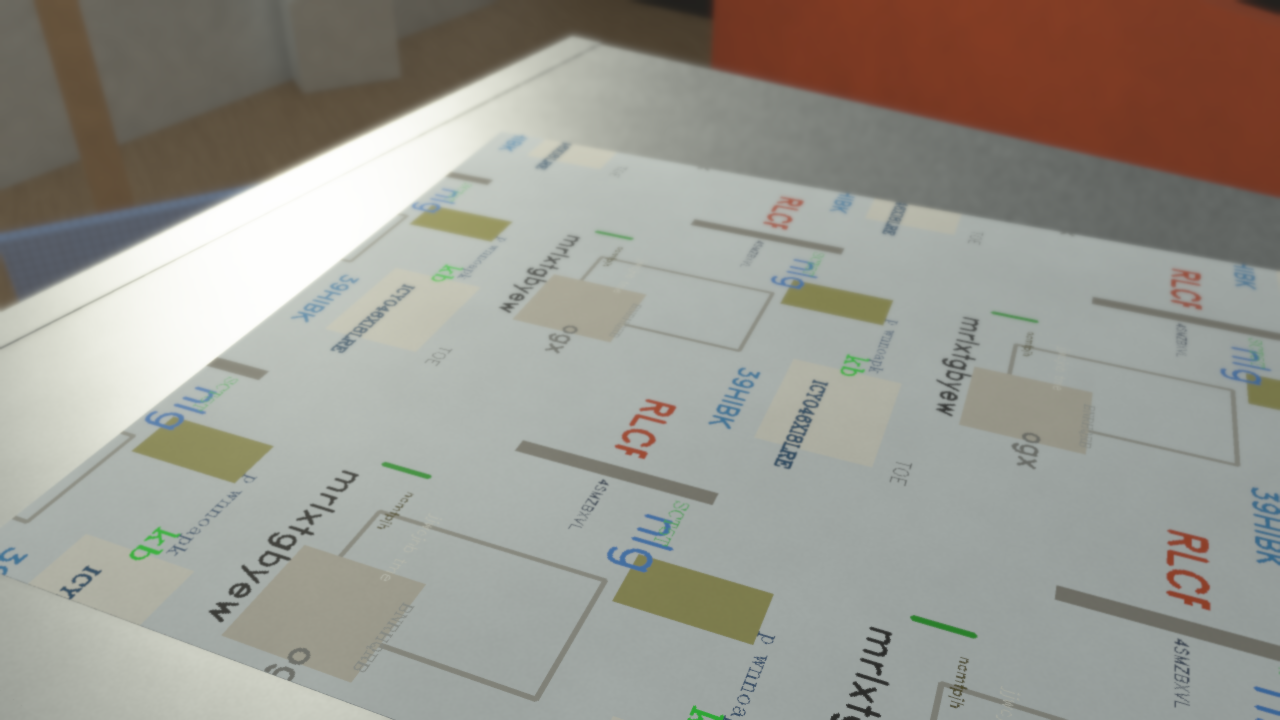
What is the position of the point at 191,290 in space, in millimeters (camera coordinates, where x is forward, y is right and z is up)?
(279, -113, 18)

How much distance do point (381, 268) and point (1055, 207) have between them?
19.2 centimetres

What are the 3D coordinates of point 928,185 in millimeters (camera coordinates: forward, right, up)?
(333, 87, 52)

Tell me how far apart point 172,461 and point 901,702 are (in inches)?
5.85

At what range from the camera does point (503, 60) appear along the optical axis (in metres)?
4.11

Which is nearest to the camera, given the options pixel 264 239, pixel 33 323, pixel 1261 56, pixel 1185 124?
pixel 33 323

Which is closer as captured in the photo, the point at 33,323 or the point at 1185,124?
the point at 33,323

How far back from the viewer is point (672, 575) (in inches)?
7.88

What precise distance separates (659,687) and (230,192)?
47.02 inches

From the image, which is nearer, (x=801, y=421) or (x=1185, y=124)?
(x=801, y=421)

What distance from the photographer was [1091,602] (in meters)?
0.20

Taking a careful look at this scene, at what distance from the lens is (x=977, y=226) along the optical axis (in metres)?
0.31

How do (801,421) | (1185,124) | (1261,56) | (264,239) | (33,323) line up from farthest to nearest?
(1185,124) → (1261,56) → (264,239) → (33,323) → (801,421)

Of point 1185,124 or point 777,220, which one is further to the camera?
point 1185,124

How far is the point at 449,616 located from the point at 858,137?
0.23m

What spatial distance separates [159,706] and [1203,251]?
0.28 meters

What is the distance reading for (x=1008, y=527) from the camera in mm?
211

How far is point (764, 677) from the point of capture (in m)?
0.18

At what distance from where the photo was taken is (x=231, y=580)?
19.8 cm

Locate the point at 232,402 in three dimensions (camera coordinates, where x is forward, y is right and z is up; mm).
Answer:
(241, -89, -9)

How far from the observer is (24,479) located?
22.0 cm

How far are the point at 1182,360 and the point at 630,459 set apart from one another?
0.439 feet

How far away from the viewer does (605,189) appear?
32.8cm
